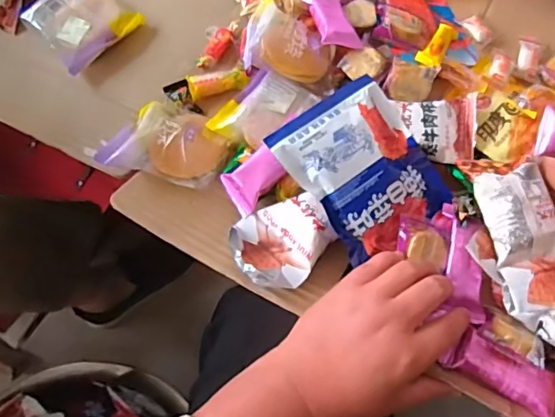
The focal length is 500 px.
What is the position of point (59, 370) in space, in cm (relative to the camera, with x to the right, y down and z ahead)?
(-32.7, 24.2, 88.1)

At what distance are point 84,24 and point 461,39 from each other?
419 mm

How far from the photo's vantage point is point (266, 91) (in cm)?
50.1

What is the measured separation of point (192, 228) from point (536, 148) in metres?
0.33

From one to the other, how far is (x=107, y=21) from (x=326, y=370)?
438 mm

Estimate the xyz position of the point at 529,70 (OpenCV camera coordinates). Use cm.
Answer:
(26.2, -14.3, 47.3)

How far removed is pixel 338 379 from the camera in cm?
36.5

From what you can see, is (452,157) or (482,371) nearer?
(482,371)

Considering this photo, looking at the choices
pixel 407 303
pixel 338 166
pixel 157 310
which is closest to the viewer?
pixel 407 303

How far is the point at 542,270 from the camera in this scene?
38.4 cm

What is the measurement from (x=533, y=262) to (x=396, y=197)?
12.3 cm

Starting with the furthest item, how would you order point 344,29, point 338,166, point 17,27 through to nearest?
1. point 17,27
2. point 344,29
3. point 338,166

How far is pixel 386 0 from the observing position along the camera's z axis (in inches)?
20.15

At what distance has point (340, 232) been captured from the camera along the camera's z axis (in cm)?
43.0

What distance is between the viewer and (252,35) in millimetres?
497

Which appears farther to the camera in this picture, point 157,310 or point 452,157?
point 157,310

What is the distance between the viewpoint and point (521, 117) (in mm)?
455

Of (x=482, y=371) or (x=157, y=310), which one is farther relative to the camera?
(x=157, y=310)

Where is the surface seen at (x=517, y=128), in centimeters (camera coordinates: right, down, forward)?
(23.4, -7.7, 45.1)

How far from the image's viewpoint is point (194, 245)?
470 mm

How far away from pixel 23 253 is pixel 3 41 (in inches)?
10.23

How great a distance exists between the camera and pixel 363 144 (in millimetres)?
428

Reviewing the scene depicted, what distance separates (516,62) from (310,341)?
1.147ft
